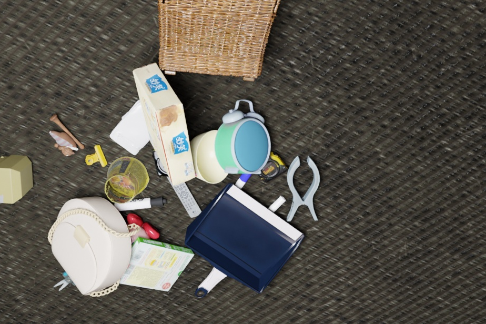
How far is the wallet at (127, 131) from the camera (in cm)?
110.7
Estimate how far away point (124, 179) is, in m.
1.062
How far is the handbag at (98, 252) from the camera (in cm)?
114.0
